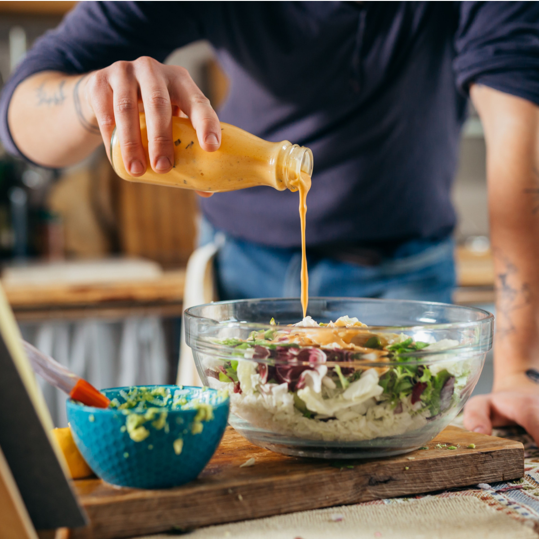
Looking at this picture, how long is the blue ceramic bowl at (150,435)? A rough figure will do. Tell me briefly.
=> About 112 millimeters.
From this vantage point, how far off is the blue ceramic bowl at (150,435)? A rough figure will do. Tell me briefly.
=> Depth: 657 millimeters.
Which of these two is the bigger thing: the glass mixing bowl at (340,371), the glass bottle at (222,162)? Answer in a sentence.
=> my pick is the glass mixing bowl
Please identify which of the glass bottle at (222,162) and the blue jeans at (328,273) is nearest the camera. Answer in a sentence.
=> It looks like the glass bottle is nearer.
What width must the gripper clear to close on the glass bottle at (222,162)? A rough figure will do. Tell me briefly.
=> Around 61 millimeters, I'd say.
